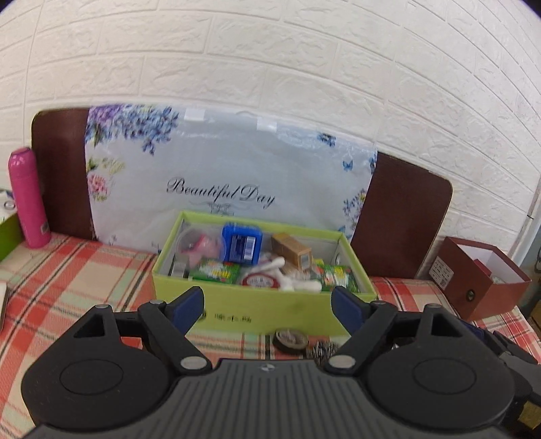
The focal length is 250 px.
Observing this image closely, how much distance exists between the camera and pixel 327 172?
0.39 meters

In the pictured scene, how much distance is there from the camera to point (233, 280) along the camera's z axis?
0.33 meters

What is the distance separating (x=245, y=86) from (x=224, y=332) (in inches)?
14.10

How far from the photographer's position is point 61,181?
0.35m

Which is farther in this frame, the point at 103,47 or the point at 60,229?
the point at 60,229

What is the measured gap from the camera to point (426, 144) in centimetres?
39.3

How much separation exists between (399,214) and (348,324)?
392 mm

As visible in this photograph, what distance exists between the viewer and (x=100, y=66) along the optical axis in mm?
287

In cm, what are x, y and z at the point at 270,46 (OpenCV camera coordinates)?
(0.5, -27.6, 30.7)

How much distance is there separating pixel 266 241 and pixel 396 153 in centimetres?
28.6

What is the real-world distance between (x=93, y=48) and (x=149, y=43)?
11.6 cm

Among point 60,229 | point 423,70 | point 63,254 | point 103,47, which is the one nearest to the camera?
point 103,47

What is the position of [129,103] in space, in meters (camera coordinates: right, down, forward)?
(-0.224, -0.204, 0.327)

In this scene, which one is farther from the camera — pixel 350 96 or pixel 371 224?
pixel 371 224

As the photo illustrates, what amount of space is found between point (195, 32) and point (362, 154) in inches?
13.04

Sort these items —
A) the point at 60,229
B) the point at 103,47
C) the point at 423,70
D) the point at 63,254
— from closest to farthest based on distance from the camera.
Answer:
1. the point at 103,47
2. the point at 423,70
3. the point at 63,254
4. the point at 60,229

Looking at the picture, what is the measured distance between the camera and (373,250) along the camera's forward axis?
0.47 metres

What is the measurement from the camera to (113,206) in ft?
1.26

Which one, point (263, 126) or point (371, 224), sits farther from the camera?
point (371, 224)

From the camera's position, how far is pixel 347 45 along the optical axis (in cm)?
30.7

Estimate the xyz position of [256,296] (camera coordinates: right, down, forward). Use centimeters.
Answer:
(-1.2, 7.7, 27.9)

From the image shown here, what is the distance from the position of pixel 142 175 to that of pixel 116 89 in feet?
0.53

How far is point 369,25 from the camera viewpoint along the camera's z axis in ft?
0.94
